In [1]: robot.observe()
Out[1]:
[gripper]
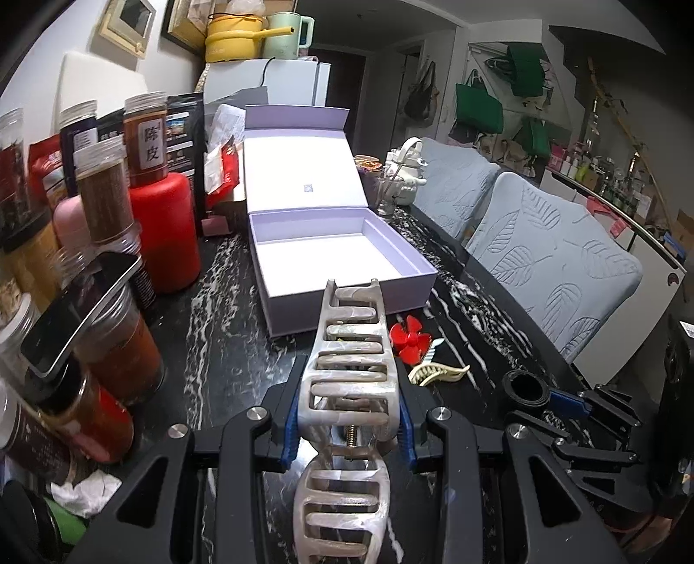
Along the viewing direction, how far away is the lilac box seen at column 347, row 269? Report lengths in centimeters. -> 41.5 centimetres
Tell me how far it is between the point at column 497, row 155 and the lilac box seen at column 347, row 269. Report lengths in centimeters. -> 238.2 centimetres
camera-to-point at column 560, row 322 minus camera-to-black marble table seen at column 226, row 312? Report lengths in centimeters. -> 11.3 centimetres
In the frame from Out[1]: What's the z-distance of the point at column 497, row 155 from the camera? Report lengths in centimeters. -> 191.2 centimetres
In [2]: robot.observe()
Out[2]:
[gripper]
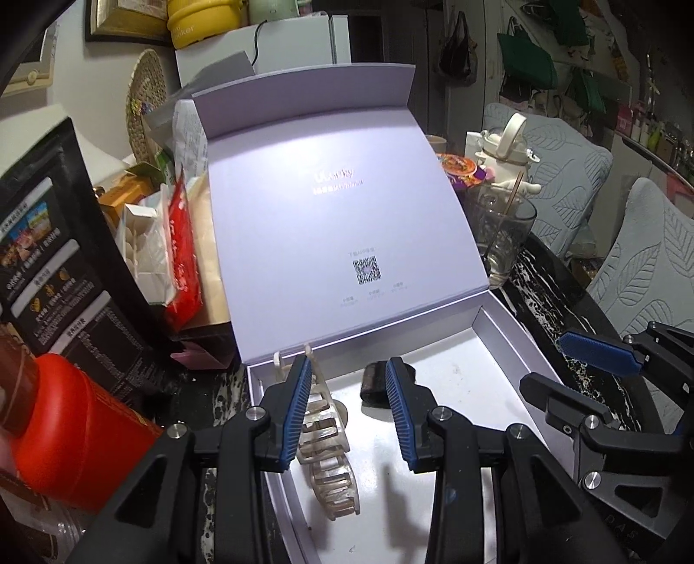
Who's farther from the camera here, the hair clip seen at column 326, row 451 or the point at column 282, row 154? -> the point at column 282, row 154
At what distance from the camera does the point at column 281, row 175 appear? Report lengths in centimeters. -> 21.2 centimetres
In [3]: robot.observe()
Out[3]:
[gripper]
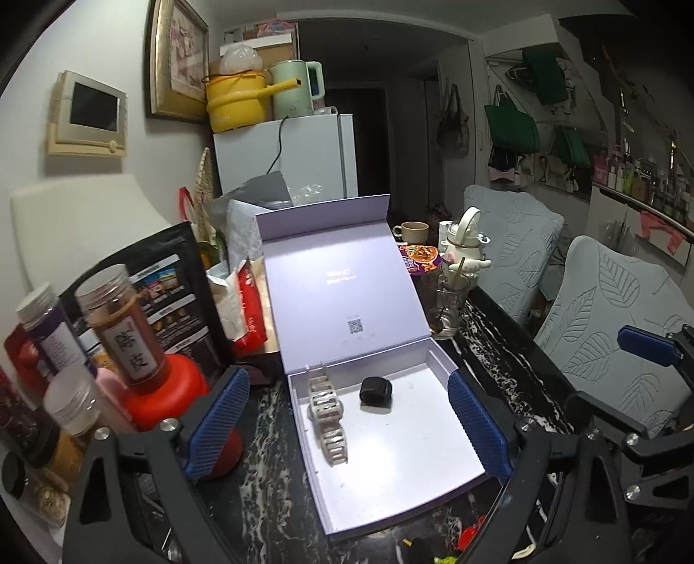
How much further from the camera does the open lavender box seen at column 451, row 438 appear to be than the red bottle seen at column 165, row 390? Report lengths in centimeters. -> 8.8 centimetres
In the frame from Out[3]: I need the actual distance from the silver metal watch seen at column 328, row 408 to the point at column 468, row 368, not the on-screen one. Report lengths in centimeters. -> 24.7 centimetres
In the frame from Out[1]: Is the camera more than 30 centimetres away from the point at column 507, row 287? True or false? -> true
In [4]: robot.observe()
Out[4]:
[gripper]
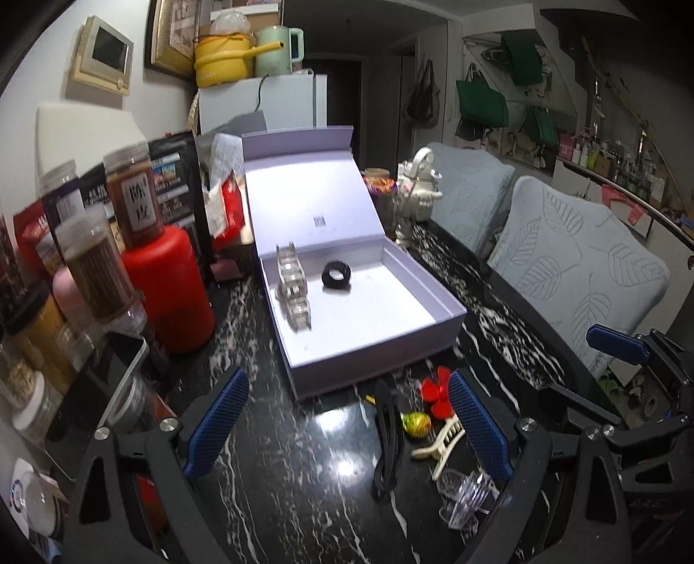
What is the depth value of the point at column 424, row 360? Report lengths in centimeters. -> 31.9 centimetres
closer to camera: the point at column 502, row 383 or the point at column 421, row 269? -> the point at column 502, row 383
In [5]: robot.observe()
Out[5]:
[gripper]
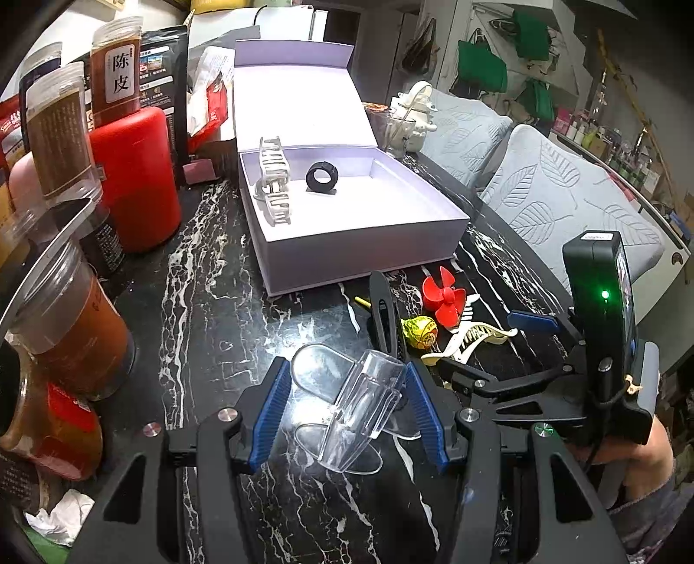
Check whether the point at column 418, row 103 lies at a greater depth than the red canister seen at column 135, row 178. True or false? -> true
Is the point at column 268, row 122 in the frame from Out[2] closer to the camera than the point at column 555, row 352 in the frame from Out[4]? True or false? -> true
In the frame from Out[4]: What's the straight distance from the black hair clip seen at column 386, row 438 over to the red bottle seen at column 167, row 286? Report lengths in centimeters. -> 28.3 centimetres
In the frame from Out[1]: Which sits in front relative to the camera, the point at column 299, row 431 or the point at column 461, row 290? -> the point at column 299, row 431
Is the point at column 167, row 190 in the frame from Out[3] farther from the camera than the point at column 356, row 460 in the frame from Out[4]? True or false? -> true
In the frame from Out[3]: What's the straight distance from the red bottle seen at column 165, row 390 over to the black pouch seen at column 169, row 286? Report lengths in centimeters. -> 13.2 centimetres
